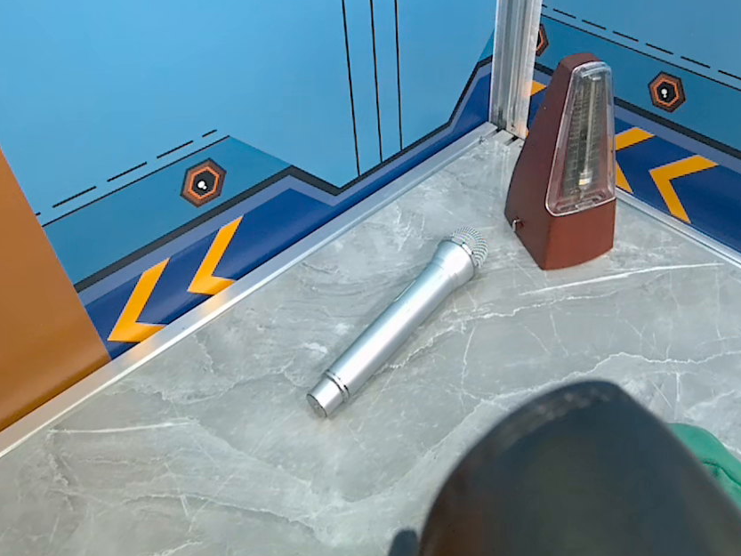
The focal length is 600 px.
To slide the brown metronome toward the silver microphone, which way do I push it, right or left, from the camera's view?
left

If the brown metronome is to end up where the silver microphone is now, must it go right or left in the camera view?
left

